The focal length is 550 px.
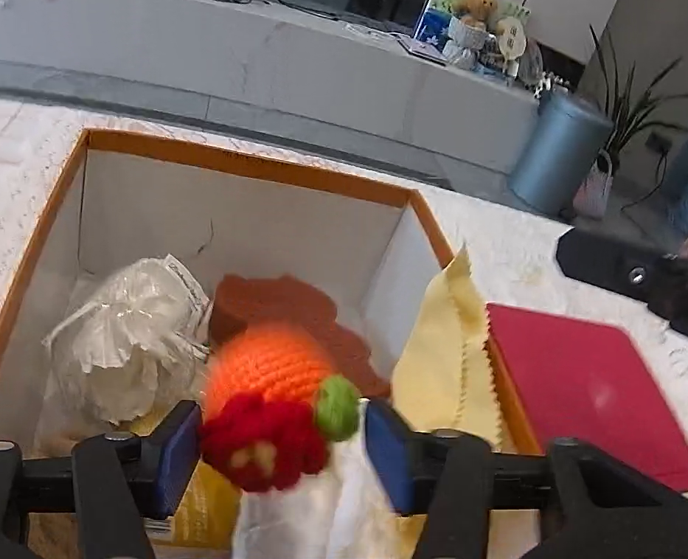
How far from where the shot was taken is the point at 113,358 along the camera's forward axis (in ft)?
0.74

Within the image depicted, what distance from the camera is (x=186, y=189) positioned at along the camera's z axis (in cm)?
29.4

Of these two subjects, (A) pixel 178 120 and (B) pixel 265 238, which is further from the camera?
(A) pixel 178 120

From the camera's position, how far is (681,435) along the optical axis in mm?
242

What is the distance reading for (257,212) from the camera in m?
0.31

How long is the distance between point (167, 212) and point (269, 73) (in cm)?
137.0

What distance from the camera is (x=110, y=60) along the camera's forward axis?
1424 millimetres

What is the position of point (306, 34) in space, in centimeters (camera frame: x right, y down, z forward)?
(-9.7, -70.8, 148.2)

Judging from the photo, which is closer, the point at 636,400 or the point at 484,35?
the point at 636,400

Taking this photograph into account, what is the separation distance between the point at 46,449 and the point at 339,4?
5.747ft

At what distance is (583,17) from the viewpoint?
5.746 ft

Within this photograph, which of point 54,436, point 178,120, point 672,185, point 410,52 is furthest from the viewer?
point 672,185

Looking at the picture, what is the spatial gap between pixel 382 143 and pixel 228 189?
1450 mm

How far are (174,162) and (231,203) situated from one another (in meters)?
0.04

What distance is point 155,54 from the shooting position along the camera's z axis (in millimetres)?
1443

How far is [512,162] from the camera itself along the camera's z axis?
1848 mm

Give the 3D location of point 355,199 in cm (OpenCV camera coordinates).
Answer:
(0.7, -4.7, 32.2)

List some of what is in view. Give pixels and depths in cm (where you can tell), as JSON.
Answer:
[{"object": "white cloth", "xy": [321, 511]}, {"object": "orange-rimmed box", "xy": [253, 164], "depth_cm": 29.4}, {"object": "brown sponge", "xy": [275, 296], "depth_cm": 31.7}, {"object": "yellow cloth", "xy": [445, 355]}]
